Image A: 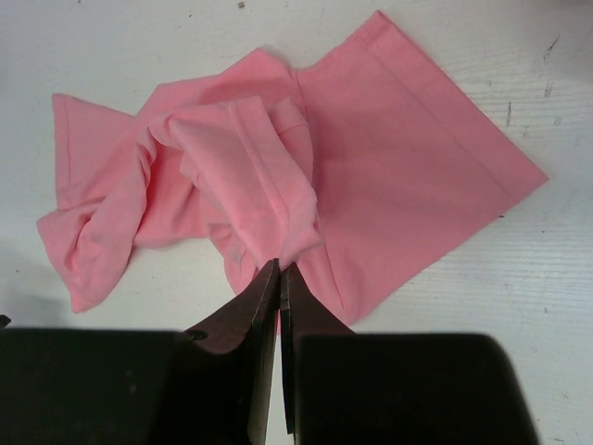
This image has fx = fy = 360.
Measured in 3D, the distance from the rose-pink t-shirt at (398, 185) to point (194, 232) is 21 cm.
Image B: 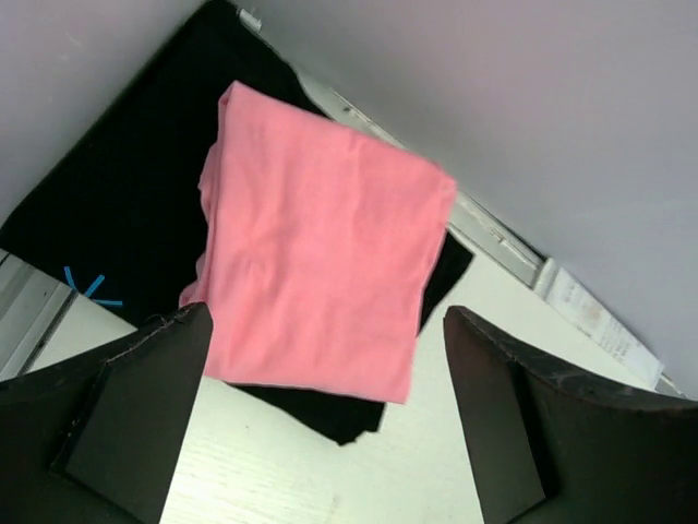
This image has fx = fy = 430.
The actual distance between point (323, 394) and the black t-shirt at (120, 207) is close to 20 cm.
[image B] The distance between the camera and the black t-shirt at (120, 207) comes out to 27 cm.
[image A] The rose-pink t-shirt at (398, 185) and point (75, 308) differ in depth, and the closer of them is the rose-pink t-shirt at (398, 185).
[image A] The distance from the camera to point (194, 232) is 37 cm.
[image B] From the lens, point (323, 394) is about 34 cm away.
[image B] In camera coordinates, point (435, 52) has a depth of 30 cm.
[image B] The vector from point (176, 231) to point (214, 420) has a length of 15 cm.
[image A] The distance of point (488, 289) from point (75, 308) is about 52 cm.
